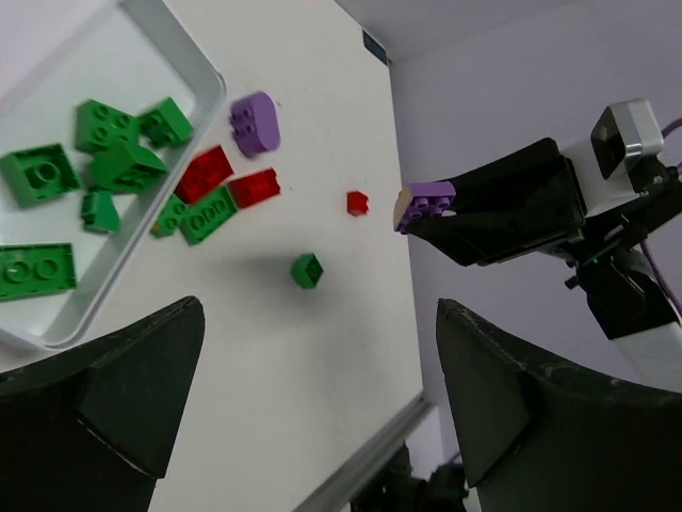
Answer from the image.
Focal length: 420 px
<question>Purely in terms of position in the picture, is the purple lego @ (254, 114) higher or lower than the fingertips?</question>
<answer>Higher</answer>
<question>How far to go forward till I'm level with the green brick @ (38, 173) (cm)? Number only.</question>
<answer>12.1</answer>
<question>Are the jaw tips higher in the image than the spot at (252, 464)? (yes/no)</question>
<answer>Yes</answer>
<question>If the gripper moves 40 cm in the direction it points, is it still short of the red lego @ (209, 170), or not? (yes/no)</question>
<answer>No</answer>
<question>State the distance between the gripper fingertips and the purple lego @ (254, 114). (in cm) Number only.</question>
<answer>33.5</answer>
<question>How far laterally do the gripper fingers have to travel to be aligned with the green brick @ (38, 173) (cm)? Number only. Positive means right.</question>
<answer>-17.8</answer>
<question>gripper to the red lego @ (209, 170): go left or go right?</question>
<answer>left</answer>
